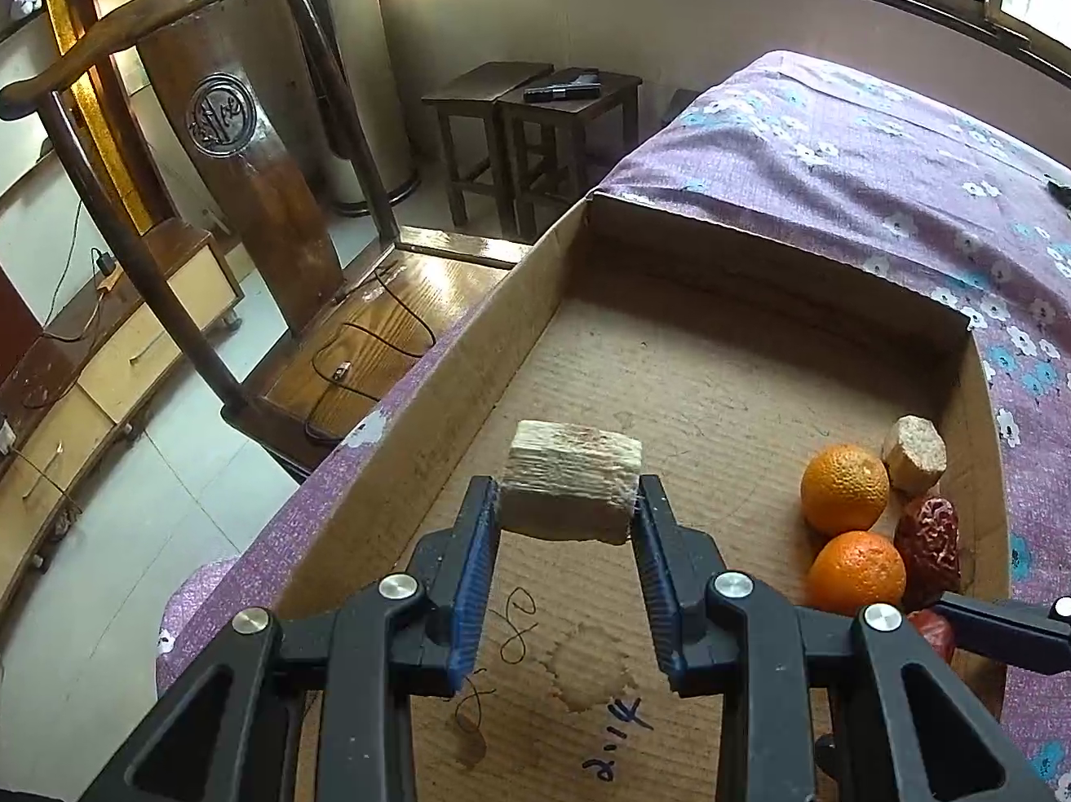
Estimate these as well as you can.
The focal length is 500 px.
the pale cut chunk near column 568, row 480 measured width: 0.03 m
the pale cut chunk near column 568, row 480 ↔ the cardboard tray near column 728, row 348 distance: 0.14 m
the cardboard tray camera distance: 0.22 m
